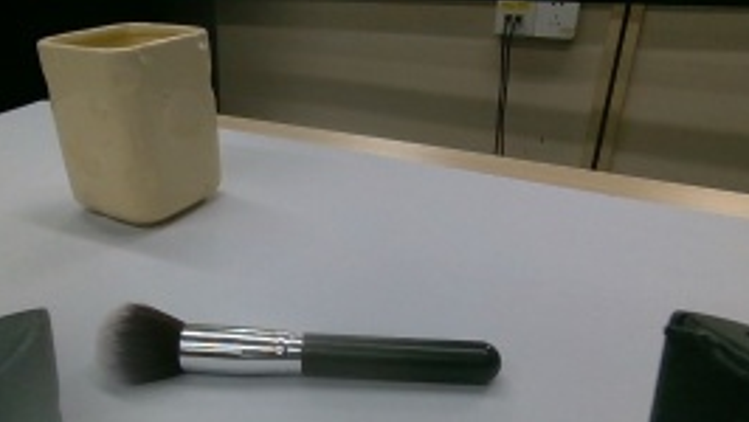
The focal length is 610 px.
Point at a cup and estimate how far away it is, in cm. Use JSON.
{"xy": [125, 71], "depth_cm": 33.3}
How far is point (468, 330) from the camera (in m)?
0.279
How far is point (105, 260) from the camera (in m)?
0.354
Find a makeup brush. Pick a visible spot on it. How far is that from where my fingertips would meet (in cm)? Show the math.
Where the fingertips would meet: at (345, 336), depth: about 11.2 cm
Makeup brush: at (164, 347), depth: about 25.1 cm
Ahead = object depth - fingertip depth = 25.1 - 11.2 = 13.9 cm
Right of the fingertips: about -6.3 cm
Down from the fingertips: about 1.5 cm
Straight-line distance = sqrt(ahead^2 + right^2 + down^2) = sqrt(13.9^2 + (-6.3)^2 + 1.5^2) = 15.3 cm
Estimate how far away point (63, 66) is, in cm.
34.6
